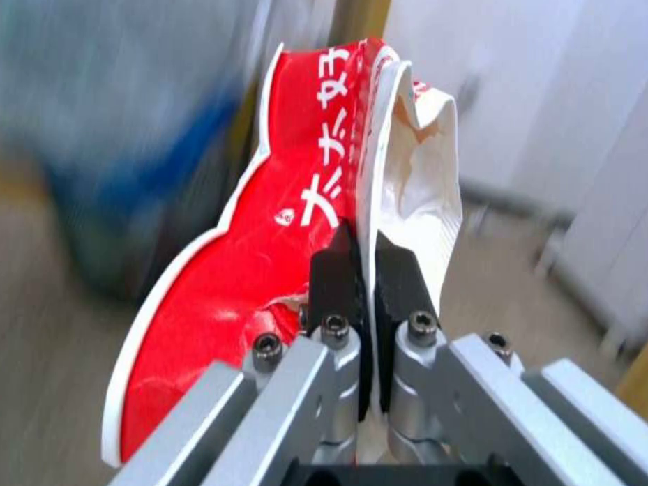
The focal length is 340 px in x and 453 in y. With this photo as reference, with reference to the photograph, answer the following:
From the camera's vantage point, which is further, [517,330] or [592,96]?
[592,96]

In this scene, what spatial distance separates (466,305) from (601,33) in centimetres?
99.7

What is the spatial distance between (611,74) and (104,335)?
5.617ft

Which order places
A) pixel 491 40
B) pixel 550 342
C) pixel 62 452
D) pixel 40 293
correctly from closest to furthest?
pixel 62 452 < pixel 40 293 < pixel 550 342 < pixel 491 40

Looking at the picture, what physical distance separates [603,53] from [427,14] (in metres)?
0.692

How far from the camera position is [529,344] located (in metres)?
0.787

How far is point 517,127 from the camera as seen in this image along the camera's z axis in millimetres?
1299

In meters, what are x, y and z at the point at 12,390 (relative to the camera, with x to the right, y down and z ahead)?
(-0.423, 0.151, 0.461)

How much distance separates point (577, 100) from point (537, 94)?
0.178 m

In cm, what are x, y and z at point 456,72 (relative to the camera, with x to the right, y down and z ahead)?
(46.8, -45.4, 119.0)

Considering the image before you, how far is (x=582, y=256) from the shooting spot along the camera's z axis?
1.022m

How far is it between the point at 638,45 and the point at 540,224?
57.4cm

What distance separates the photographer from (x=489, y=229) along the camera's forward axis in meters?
1.204

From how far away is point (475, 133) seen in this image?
1.288 metres

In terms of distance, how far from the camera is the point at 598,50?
1.216 m

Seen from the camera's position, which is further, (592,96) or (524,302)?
(592,96)

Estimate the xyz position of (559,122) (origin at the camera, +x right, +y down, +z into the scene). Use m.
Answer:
(0.925, -0.356, 1.313)

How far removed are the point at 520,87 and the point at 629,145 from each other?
15.91 inches

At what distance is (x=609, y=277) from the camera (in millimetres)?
935

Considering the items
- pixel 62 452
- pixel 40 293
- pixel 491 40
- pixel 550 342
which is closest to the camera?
pixel 62 452

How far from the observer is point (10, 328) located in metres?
0.524

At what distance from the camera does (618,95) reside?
1.300m

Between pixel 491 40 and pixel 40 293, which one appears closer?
pixel 40 293
